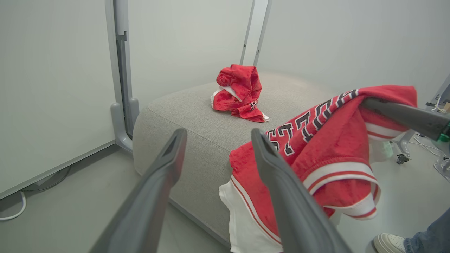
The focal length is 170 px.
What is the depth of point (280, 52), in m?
1.328
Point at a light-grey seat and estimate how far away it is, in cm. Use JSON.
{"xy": [181, 110], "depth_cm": 45.2}
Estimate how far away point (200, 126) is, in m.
0.404
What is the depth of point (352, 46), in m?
1.045
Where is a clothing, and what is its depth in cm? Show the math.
Pixel: (235, 97)
Edge pixels: (238, 116), (252, 66)
Apparent size = √((252 − 238)² + (116 − 66)²) = 52 px
Physical size ≈ 13.0 cm
Depth = focal length × physical size ÷ apparent size = 170 × 13.0 ÷ 52 = 42.5 cm
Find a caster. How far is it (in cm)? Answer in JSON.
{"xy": [402, 159], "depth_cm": 108.2}
